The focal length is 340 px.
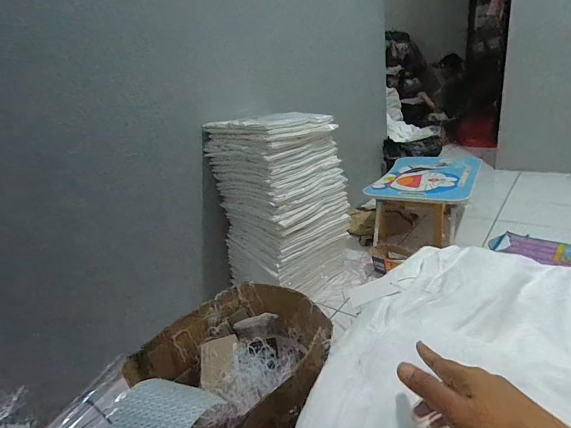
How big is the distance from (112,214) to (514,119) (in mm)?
2461

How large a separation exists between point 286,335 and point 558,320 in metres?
0.480

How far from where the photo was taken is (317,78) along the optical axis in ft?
6.073

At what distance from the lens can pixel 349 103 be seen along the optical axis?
1.984 m

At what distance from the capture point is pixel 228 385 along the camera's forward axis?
1.985ft

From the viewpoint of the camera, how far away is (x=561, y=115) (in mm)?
2001

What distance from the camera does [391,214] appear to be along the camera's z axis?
1.591 m

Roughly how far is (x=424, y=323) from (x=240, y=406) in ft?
1.147

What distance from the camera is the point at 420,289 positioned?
0.492 metres

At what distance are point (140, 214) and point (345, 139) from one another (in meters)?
1.308

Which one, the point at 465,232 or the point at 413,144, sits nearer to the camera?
the point at 465,232

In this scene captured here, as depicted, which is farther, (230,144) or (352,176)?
(352,176)

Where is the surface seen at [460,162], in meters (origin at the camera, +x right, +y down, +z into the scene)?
(0.823, -0.244, 1.543)

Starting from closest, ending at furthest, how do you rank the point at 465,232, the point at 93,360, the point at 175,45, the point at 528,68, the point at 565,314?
1. the point at 565,314
2. the point at 93,360
3. the point at 175,45
4. the point at 465,232
5. the point at 528,68

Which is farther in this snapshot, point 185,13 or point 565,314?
point 185,13

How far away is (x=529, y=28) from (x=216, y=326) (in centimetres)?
233.5

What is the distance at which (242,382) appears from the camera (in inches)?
23.92

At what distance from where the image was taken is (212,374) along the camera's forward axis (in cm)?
62.6

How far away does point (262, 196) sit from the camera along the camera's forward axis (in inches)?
39.85

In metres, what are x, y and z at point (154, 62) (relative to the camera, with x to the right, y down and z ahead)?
(-0.463, -0.538, 1.225)

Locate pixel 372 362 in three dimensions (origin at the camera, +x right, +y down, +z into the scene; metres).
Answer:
(0.106, 0.179, 0.401)

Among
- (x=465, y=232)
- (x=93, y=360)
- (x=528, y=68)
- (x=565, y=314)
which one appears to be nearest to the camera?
(x=565, y=314)

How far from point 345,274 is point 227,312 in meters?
0.648
